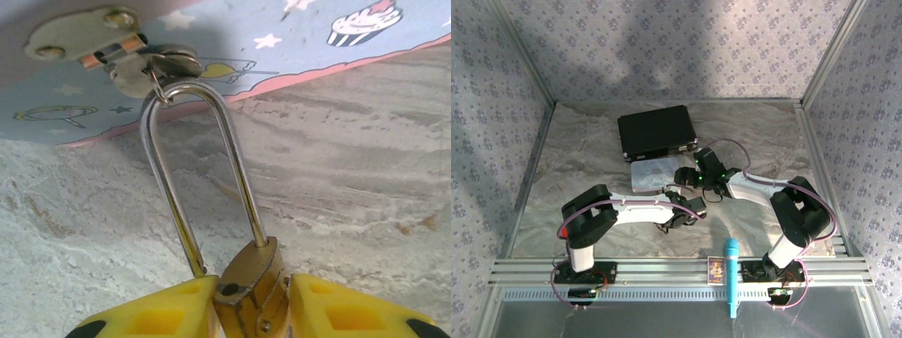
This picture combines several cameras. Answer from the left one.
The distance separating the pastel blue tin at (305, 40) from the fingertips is 0.07 m.
